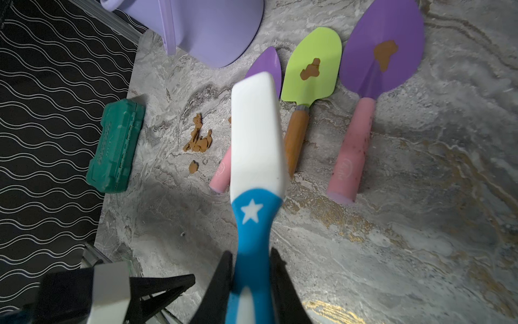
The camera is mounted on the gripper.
Question: What's the end-to-end length of the pink handle @ [344, 182]? (Unit: m)
Answer: Approximately 0.105m

